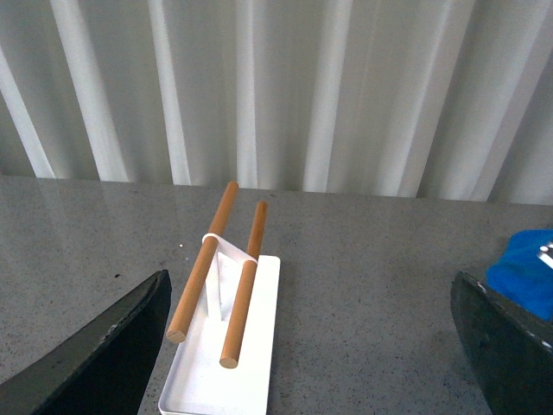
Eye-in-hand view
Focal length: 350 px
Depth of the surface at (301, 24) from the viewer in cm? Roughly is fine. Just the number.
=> 56
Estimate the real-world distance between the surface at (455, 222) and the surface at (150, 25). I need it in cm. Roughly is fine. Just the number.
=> 65
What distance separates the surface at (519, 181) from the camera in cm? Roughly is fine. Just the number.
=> 73
